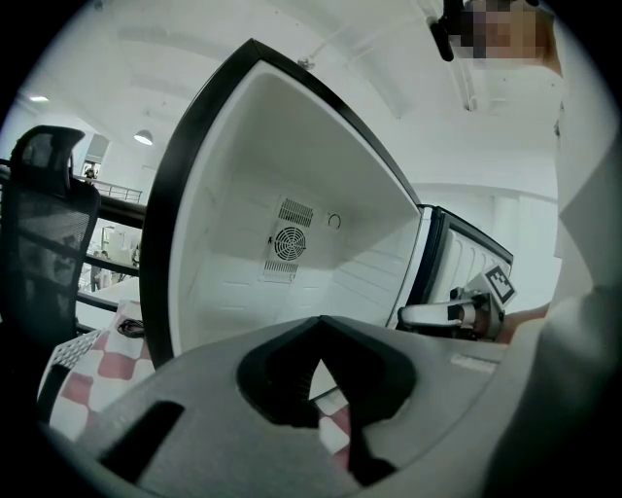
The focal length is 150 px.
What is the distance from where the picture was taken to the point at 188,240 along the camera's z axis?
8.6 cm

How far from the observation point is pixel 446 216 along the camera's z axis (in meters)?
0.256

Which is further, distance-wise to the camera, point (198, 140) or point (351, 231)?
point (351, 231)

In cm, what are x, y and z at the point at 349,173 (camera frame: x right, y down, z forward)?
(5.7, -12.0, 21.7)

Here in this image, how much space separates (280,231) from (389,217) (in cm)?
26.9

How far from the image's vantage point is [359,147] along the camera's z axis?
0.505 ft

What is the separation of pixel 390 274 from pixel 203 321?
447 millimetres

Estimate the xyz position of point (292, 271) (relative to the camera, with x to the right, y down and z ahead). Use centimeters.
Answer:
(-5.6, 6.1, 37.2)

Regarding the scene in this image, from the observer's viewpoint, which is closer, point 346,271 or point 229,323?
point 229,323

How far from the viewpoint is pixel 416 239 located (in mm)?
301

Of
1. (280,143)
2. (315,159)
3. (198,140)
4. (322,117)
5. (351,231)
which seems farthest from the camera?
(351,231)

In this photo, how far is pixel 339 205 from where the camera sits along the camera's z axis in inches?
14.72

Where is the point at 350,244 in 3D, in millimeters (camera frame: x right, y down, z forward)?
(111, -11, 438)

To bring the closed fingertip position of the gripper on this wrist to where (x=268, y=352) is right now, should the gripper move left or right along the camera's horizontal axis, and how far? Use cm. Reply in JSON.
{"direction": "left", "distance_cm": 3.0}

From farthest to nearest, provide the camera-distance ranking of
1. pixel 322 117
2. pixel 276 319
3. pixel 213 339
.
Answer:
pixel 276 319
pixel 213 339
pixel 322 117

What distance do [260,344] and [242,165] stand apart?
0.292 m

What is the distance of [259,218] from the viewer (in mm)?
293

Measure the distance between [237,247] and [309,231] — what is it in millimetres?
177

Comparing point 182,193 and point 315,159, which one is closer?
point 182,193

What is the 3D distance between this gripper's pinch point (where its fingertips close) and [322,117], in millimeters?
187

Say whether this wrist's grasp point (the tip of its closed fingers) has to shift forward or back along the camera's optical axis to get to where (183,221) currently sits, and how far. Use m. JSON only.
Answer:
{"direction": "back", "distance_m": 0.037}

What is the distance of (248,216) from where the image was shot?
0.913 ft

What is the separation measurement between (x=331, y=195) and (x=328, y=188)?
0.039 metres

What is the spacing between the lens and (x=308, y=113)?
11.6cm

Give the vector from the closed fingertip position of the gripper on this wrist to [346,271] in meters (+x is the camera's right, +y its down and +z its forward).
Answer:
(0.092, 0.019, 0.330)

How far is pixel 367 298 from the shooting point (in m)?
0.369

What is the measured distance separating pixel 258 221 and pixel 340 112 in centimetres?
24.2
